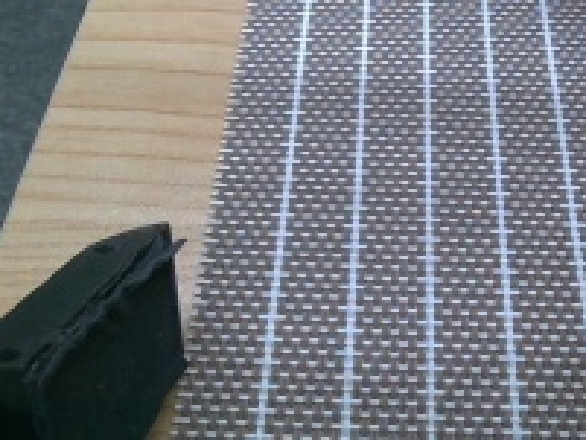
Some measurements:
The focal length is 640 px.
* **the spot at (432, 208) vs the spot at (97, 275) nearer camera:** the spot at (97, 275)
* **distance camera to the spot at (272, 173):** 12 centimetres
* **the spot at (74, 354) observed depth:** 7 centimetres
